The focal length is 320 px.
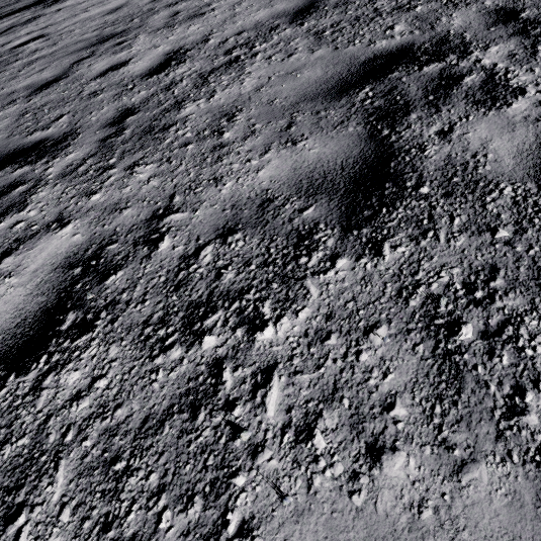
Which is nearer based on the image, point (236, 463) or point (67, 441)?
point (236, 463)

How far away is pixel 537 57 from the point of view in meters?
2.51

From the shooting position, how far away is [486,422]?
1.12 metres

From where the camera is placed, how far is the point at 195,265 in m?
2.02

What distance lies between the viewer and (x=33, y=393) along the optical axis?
1.72 metres

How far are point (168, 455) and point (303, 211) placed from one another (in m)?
1.50

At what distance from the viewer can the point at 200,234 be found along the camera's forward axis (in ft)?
7.19

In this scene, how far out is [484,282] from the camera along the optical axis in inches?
57.1

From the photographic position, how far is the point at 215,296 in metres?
1.82

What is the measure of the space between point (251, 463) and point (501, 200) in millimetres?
1827

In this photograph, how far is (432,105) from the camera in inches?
96.6

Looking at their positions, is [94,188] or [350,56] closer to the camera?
[94,188]

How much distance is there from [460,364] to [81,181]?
327 cm

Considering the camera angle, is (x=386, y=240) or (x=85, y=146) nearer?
(x=386, y=240)

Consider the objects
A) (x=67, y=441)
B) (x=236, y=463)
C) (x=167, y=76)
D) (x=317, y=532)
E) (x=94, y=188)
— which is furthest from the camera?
(x=167, y=76)

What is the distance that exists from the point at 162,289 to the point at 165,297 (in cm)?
7

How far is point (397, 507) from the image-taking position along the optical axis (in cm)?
104

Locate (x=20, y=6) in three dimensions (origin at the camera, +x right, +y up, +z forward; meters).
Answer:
(-8.29, 8.81, 11.61)

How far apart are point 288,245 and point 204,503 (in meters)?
1.30

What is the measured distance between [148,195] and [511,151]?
101 inches

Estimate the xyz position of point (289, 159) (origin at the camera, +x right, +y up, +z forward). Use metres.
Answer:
(0.15, 0.85, 2.49)

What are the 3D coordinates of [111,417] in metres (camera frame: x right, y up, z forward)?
(-0.73, -0.68, 1.53)

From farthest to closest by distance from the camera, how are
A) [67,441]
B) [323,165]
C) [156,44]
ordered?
[156,44] → [323,165] → [67,441]
